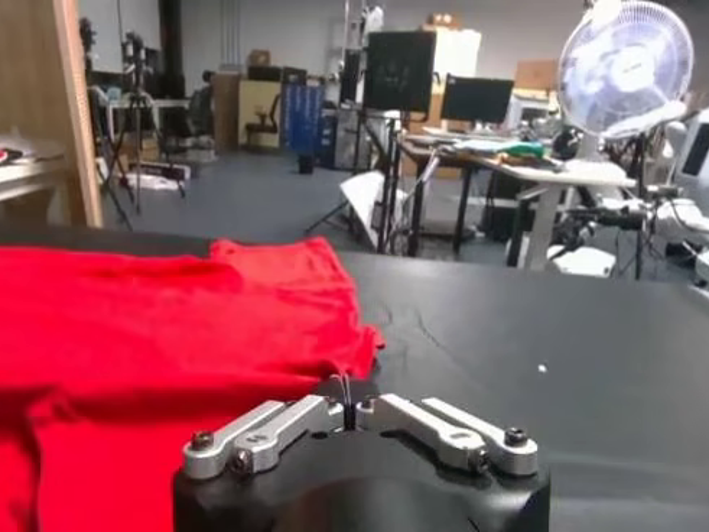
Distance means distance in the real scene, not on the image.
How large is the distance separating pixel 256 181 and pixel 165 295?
4963 mm

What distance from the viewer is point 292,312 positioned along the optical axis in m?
0.403

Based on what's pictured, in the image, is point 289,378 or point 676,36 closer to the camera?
point 289,378

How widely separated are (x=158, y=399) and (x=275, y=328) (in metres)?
0.116

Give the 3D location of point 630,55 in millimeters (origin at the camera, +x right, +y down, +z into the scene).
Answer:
(740, -565, 1338)

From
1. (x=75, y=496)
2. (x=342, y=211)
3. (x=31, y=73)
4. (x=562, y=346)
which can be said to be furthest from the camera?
(x=342, y=211)

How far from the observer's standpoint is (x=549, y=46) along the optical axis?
6481 millimetres

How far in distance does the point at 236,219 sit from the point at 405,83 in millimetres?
2065

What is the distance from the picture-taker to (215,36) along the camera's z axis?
6.818 m

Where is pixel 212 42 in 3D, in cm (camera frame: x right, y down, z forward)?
(-207.4, -325.4, 683.6)

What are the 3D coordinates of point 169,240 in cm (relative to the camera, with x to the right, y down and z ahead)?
(-23.1, -3.1, 57.7)

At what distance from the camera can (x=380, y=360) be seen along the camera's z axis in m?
0.364

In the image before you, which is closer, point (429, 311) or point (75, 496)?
point (75, 496)

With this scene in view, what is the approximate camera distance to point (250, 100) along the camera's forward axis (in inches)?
277.14

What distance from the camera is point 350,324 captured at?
1.287ft

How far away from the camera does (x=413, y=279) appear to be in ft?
1.718

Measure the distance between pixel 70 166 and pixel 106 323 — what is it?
936 mm

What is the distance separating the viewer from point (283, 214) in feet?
13.072

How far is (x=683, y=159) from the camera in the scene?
161.1 centimetres

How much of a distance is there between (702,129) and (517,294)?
147.1cm

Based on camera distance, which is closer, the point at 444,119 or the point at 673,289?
the point at 673,289

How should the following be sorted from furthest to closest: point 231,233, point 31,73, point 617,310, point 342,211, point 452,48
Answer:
point 452,48 > point 342,211 > point 231,233 > point 31,73 > point 617,310

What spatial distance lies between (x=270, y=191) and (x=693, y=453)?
4.681 metres
